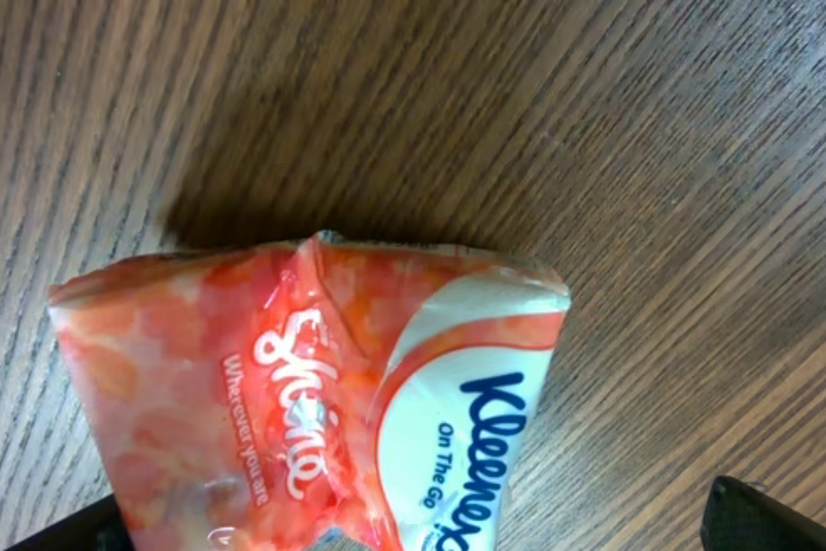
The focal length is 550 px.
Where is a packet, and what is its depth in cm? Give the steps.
Pixel: (306, 375)
Edge pixels: (91, 426), (534, 406)
Span in the image = √((534 − 91)² + (426 − 406)²) = 443 px
Actual span ≈ 6.0 cm
Depth = focal length × actual span ÷ span in the image = 550 × 6.0 ÷ 443 = 7.4 cm
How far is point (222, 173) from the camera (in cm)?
9.2
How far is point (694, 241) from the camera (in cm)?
10.0
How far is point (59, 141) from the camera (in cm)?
8.9
